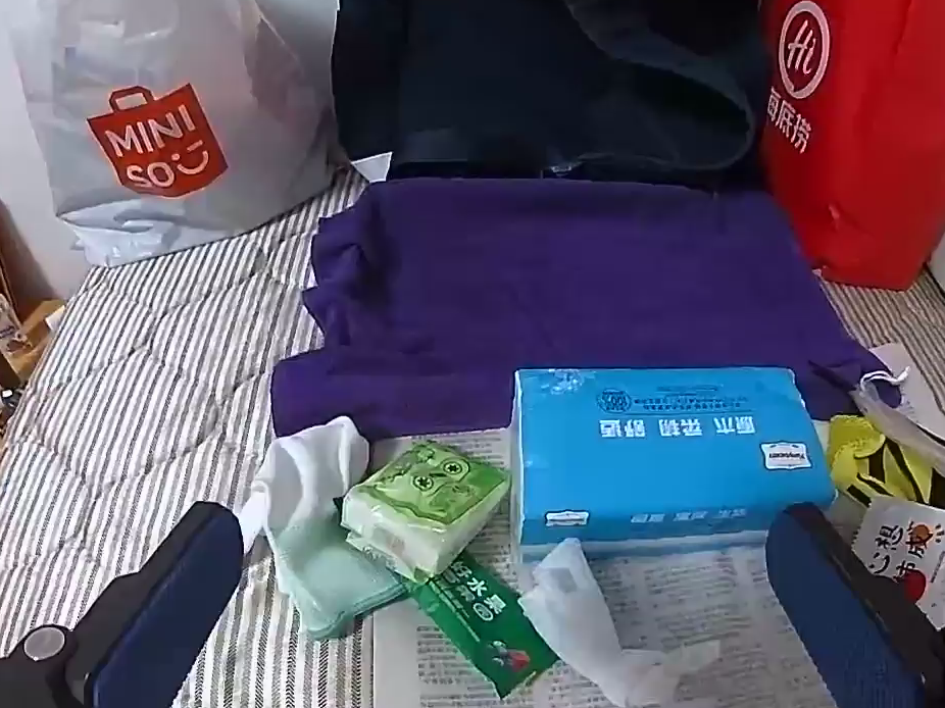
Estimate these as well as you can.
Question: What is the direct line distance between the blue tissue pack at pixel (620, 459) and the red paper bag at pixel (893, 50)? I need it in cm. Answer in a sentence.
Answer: The blue tissue pack at pixel (620, 459) and the red paper bag at pixel (893, 50) are 32.9 cm apart.

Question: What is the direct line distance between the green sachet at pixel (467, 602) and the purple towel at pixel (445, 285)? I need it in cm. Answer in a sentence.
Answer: The green sachet at pixel (467, 602) and the purple towel at pixel (445, 285) are 23.5 cm apart.

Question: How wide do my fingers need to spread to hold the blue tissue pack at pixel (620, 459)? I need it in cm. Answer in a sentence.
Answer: The blue tissue pack at pixel (620, 459) has a width of 9.3 cm.

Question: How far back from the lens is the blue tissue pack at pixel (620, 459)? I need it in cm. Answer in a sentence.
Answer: Relative to the camera, the blue tissue pack at pixel (620, 459) sits at a depth of 28.0 cm.

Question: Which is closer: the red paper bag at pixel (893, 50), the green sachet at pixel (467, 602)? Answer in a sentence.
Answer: Between the red paper bag at pixel (893, 50) and the green sachet at pixel (467, 602), the one that comes first in depth is the green sachet.

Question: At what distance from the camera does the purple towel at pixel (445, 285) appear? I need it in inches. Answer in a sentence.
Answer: The purple towel at pixel (445, 285) has a depth from the camera of 17.5 in.

